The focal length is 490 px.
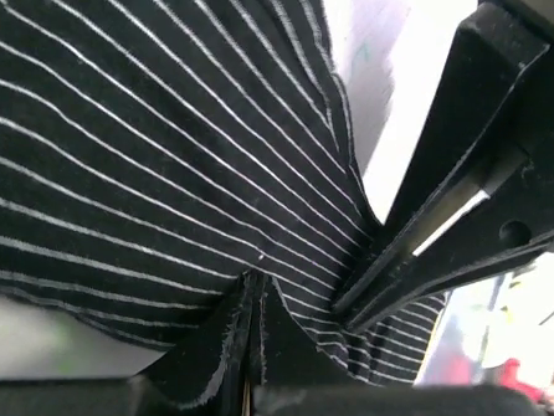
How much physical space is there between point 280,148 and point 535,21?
0.242 feet

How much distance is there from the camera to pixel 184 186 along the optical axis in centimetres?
11.6

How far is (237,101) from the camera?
12.3 centimetres

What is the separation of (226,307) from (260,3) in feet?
0.241

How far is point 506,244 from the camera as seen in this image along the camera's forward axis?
13.8 cm

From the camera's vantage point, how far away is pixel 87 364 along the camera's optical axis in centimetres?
11.3

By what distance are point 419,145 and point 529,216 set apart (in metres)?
0.042

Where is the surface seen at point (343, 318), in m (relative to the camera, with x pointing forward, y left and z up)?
(0.199, -0.027, -0.045)

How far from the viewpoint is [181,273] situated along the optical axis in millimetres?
121

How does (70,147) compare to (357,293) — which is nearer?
(70,147)

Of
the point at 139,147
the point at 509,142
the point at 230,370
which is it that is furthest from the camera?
the point at 509,142

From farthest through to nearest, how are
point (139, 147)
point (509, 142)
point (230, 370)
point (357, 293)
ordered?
point (357, 293)
point (509, 142)
point (139, 147)
point (230, 370)

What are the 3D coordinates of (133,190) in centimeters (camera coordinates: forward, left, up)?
(10.5, 3.1, 0.4)

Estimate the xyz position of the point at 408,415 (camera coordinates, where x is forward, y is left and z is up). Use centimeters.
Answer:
(3.3, -0.9, -1.4)

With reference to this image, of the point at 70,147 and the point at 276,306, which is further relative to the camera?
the point at 276,306

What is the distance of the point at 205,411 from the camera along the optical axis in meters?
0.042

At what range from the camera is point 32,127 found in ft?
0.274

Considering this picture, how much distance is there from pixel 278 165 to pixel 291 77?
2.6cm

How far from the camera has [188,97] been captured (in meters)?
0.110

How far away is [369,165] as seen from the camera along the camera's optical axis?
218 mm

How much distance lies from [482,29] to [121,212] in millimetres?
100

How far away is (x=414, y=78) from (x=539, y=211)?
12.7 cm

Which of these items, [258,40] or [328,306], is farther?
[328,306]
